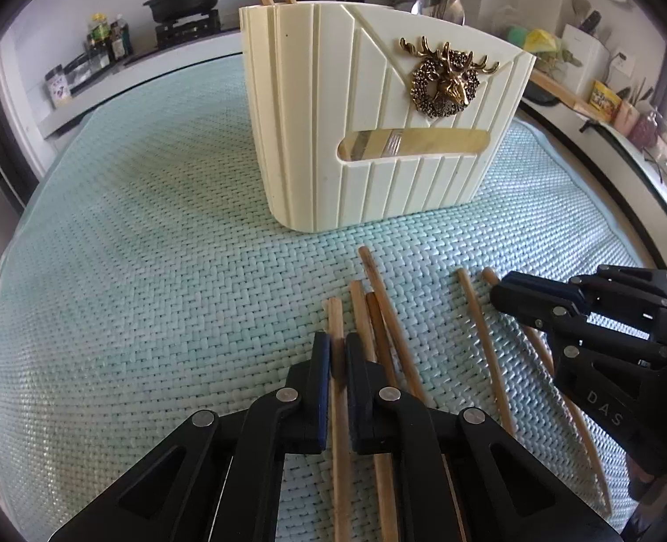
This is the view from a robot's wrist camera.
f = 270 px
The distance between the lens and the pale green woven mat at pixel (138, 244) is 155mm.
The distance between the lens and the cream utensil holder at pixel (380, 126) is 108mm.
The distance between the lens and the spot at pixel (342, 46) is 72mm.
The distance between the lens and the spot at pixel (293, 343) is 127mm.
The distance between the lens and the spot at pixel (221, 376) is 116mm.
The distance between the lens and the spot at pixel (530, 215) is 188mm.
